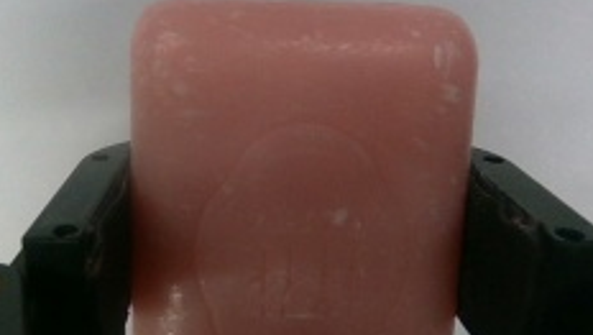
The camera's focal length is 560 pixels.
Input: What is the distance between the camera and pixel (126, 121)? Use inches. Just the number.
Output: 5.7
Input: Is pixel (208, 269) or is pixel (123, 26) the farther one from the camera?
Output: pixel (123, 26)
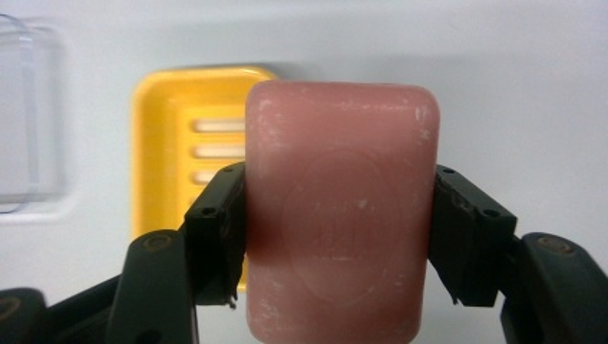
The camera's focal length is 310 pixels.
Input: What is the distance between the camera and pixel (251, 234)? Use inches. Just the number.
Output: 3.0
Input: Is pixel (195, 96) or is pixel (321, 144) the farther one from the camera?
Output: pixel (195, 96)
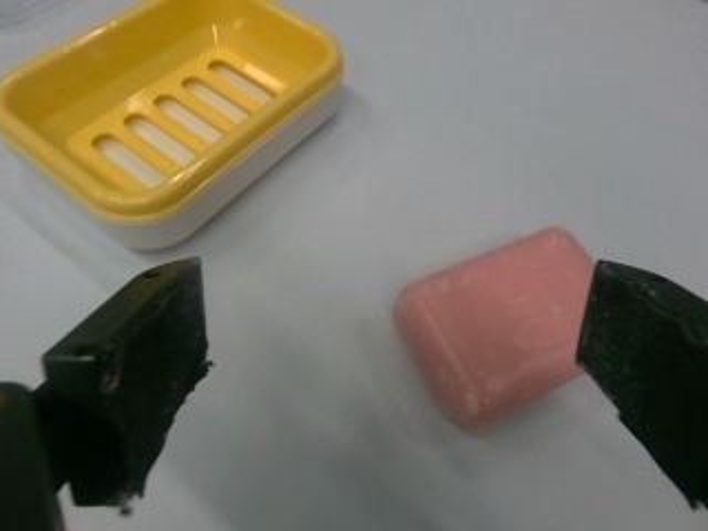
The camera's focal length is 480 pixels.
Input: What is the distance between the camera and pixel (248, 423)? Use inches. Just the number.
Output: 6.5
Input: Is pixel (448, 306) or is pixel (602, 136) the farther one from the camera?
Output: pixel (602, 136)
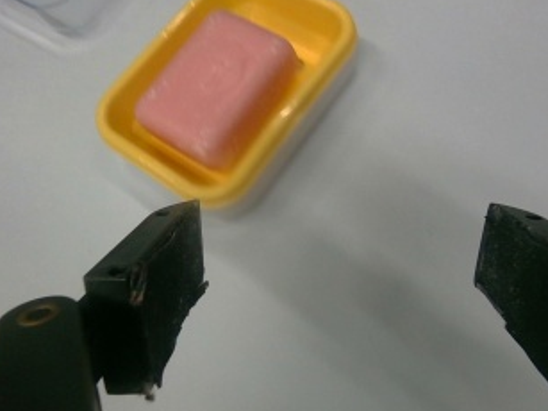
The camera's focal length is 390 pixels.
Input: What is the distance between the camera and pixel (488, 365)? Use inches. Just the number.
Output: 6.7
Input: Is pixel (365, 402) or is pixel (320, 13) the farther one from the camera?
Output: pixel (320, 13)
